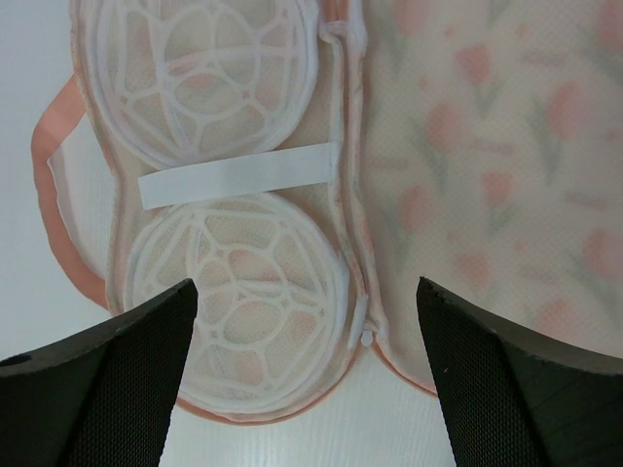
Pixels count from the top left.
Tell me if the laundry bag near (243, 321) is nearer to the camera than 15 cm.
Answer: Nope.
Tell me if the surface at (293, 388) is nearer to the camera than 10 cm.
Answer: Nope.
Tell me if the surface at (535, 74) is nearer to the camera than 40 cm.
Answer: Yep.
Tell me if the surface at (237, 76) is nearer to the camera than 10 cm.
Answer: Nope.
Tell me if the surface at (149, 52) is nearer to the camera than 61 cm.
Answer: Yep.
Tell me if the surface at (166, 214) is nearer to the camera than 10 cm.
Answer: Nope.
